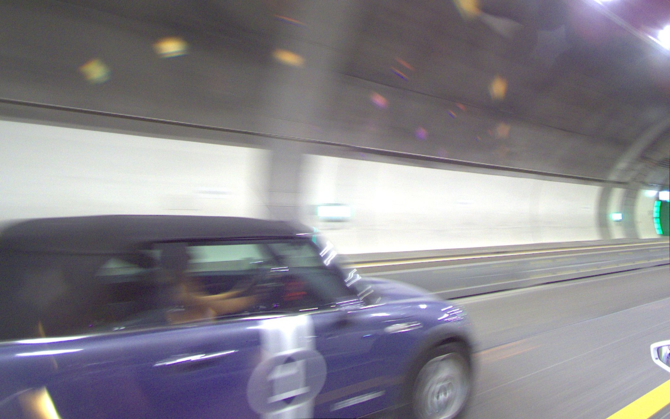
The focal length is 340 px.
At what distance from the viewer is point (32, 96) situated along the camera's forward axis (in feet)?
22.6

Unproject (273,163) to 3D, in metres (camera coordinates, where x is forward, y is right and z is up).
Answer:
(9.78, -1.83, 1.32)

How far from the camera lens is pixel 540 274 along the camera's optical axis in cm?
714

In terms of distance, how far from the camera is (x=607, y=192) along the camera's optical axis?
20271 mm

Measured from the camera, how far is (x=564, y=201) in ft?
59.2

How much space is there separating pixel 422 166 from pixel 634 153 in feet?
50.2

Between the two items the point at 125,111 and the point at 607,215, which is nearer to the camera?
the point at 125,111

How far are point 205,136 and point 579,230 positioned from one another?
1954 centimetres

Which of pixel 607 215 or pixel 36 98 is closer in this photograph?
pixel 36 98

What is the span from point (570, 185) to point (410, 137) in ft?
38.5

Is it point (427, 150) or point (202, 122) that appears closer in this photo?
point (202, 122)

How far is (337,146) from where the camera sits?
10591 mm

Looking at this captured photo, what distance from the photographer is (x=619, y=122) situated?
645 inches

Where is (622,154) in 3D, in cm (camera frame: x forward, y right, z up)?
(1902, 1579, 304)

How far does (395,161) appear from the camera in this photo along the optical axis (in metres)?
11.9

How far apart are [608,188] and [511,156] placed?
9894mm

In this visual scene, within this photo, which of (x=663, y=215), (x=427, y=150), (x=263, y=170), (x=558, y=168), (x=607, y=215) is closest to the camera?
(x=263, y=170)

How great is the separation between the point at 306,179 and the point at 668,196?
1132 inches

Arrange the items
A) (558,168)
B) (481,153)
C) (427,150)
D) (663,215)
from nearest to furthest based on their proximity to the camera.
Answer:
(427,150)
(481,153)
(558,168)
(663,215)

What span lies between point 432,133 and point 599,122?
9.62 metres

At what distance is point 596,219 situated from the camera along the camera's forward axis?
20.0 meters

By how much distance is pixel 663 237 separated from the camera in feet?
72.0

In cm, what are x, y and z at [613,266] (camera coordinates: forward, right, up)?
(891, 717, -137)
